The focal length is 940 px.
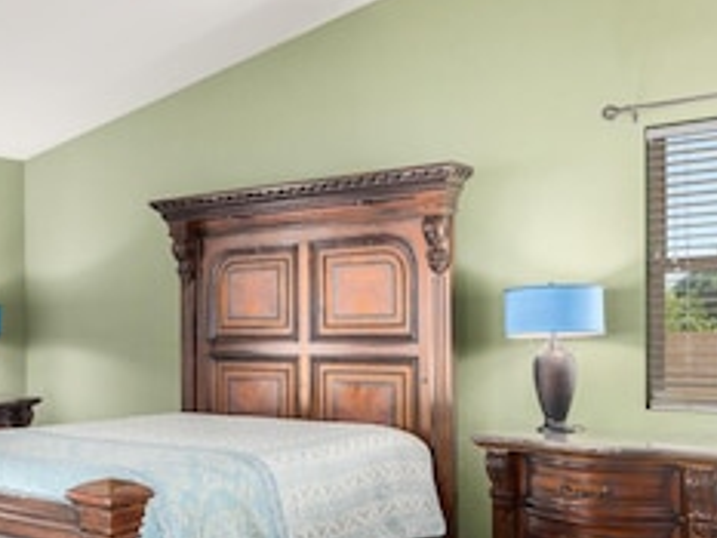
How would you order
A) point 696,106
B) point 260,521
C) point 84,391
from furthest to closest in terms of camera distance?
1. point 84,391
2. point 696,106
3. point 260,521

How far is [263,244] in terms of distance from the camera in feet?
16.9

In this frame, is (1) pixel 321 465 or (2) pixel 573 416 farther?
(2) pixel 573 416

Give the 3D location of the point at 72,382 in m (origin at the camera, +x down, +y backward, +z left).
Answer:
(0.78, -6.14, 1.96)

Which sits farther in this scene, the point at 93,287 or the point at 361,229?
the point at 93,287

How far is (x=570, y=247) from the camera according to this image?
454cm

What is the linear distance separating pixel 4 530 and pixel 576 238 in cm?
286

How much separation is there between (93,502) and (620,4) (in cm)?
325

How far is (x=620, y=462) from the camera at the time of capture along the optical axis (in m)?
3.81

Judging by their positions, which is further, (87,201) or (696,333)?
(87,201)

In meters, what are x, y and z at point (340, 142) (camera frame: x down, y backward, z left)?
(-0.68, -5.21, 0.13)

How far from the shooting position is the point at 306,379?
497 centimetres

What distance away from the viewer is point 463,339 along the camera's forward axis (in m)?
4.77

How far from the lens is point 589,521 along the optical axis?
384 cm

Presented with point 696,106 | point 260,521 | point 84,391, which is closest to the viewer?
point 260,521

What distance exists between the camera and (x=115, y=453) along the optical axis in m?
3.34

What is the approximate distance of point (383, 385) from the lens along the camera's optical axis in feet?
15.6

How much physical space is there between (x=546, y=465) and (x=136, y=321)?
9.59ft

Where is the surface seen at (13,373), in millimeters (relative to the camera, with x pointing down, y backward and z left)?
(747, -6334, 2464)

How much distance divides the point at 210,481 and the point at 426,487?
59.6 inches

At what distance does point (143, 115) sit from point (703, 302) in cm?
345

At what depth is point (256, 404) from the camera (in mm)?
5100

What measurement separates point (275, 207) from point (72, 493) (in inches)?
105
